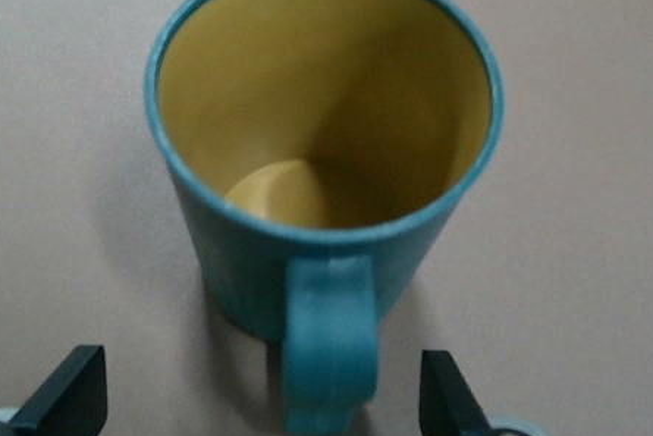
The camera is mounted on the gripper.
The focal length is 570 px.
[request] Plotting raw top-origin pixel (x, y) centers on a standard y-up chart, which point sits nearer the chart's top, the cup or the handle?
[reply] the handle
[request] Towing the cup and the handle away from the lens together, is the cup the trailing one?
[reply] no
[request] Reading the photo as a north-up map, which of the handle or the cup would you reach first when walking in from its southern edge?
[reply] the handle
